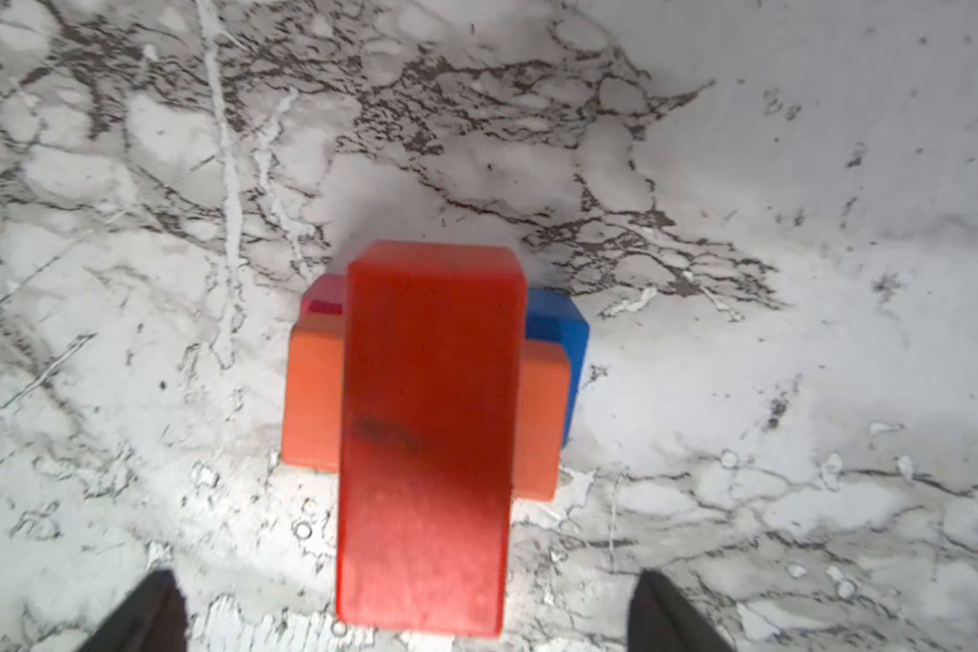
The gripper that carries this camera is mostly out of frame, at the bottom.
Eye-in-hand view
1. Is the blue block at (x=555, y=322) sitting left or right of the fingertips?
It's right for the blue block at (x=555, y=322).
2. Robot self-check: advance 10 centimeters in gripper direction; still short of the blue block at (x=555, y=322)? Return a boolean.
false
